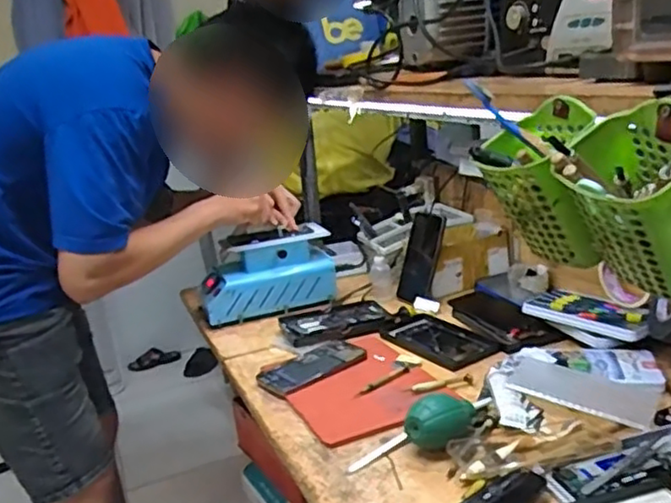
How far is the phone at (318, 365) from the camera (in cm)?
99.0
